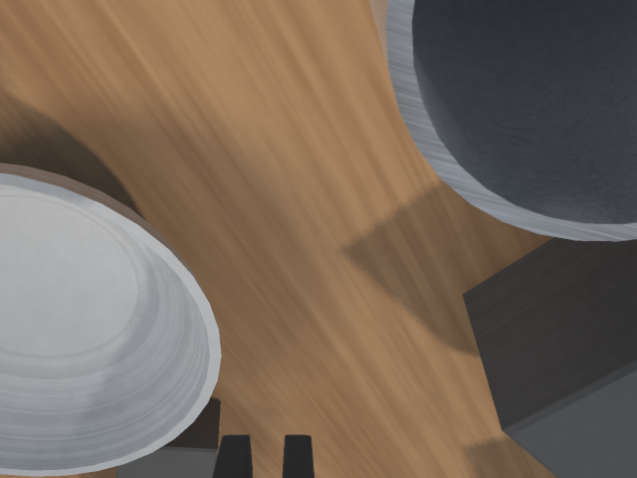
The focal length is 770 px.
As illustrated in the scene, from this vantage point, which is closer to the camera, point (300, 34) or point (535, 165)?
point (535, 165)

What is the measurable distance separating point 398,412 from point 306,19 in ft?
0.479

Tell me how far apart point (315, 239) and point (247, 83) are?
5.2 cm

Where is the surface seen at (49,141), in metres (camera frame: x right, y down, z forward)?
(-0.069, -0.025, 0.196)

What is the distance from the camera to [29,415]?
0.773ft

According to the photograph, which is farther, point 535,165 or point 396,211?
point 396,211

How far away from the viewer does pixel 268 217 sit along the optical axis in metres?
0.214

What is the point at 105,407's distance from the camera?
0.235 m

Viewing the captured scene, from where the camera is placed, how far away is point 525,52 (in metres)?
0.151

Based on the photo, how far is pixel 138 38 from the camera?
0.590 feet

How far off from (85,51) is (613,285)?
143 millimetres

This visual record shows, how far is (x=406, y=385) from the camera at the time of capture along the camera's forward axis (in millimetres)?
260

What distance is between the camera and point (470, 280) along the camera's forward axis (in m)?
0.232

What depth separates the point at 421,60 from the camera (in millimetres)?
124

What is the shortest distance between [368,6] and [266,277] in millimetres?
86

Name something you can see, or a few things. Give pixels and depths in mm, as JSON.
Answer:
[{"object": "block", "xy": [606, 361], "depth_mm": 184}, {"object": "bowl", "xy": [38, 324], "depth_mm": 229}]

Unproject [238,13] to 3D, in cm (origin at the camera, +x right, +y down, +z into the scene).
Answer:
(-1.8, -5.2, 17.7)
